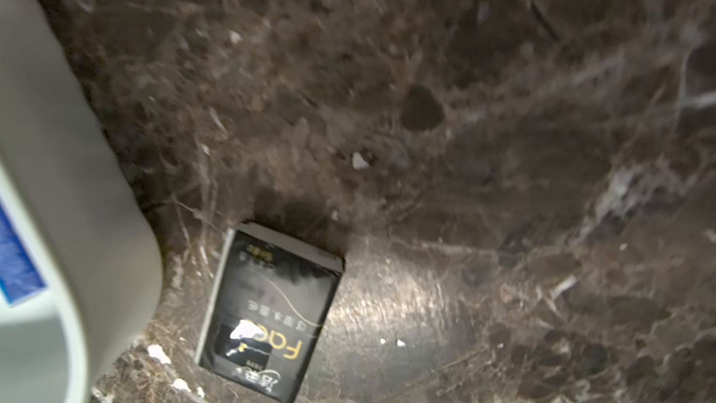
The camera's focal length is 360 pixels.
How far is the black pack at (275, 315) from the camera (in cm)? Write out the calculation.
Real span ≈ 4.7 cm
Edge pixels: (213, 292), (321, 332)
Span in pixels = √((321 - 213)² + (332 - 292)²) = 115 px
Distance = focal length × real span / span in pixels = 360 × 4.7 / 115 = 14.7 cm
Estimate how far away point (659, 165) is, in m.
0.131
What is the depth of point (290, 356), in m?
0.149
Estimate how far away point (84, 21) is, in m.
0.154
